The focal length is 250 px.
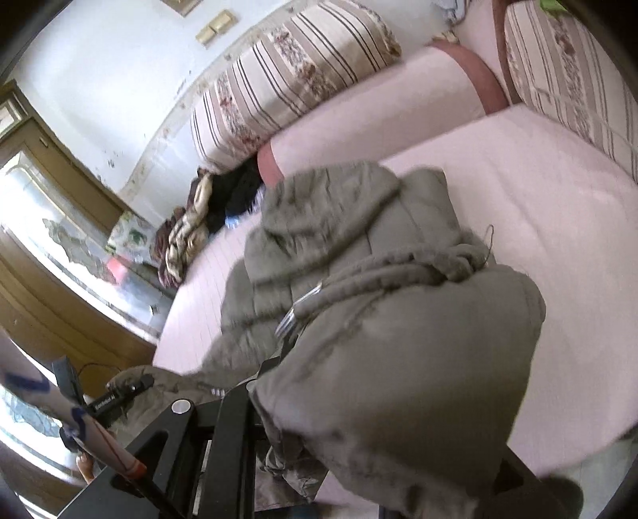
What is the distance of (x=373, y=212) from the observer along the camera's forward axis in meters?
0.323

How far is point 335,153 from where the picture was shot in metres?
0.619

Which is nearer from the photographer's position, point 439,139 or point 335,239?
point 335,239

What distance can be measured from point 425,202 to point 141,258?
52.17 inches

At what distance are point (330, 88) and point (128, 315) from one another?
4.361ft

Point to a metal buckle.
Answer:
(287,323)

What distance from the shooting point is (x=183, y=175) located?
40.60 inches

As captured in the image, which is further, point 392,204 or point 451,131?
point 451,131

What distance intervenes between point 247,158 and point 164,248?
2.071 feet

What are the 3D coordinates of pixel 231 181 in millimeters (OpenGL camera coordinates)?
(-331, 368, -871)

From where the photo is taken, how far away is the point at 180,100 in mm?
735

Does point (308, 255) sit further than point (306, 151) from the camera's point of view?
No

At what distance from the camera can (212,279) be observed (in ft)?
2.441

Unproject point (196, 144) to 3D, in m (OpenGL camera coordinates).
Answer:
(-0.450, 0.492, -0.746)

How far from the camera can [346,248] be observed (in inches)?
13.12

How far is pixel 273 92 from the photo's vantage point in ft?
1.826

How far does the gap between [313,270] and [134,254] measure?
1.182 meters

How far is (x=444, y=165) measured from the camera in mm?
428
